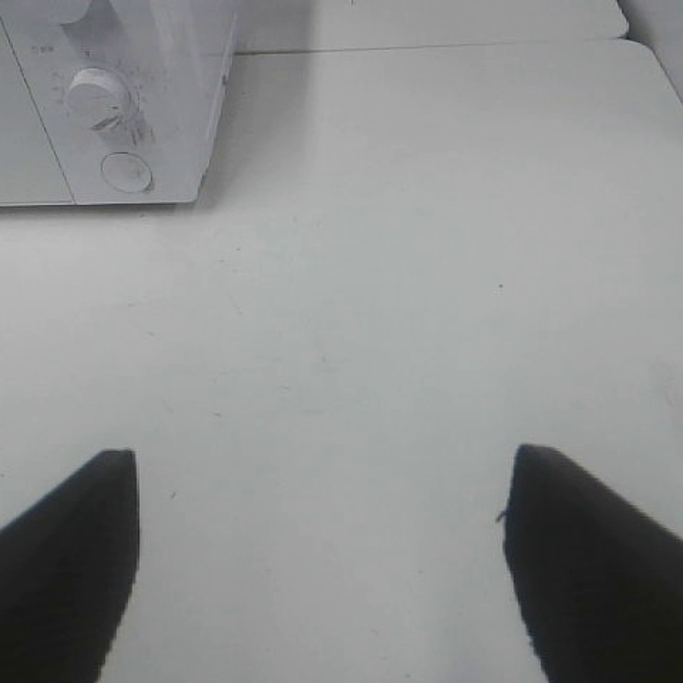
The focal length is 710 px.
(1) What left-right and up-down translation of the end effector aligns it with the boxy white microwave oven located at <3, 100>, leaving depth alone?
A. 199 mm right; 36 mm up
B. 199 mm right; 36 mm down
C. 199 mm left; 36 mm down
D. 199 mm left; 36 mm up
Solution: D
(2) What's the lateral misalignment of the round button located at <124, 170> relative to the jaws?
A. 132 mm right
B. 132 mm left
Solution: B
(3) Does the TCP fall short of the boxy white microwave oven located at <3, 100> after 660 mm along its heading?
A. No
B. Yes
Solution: A
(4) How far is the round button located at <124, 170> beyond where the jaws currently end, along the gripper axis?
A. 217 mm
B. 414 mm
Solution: B
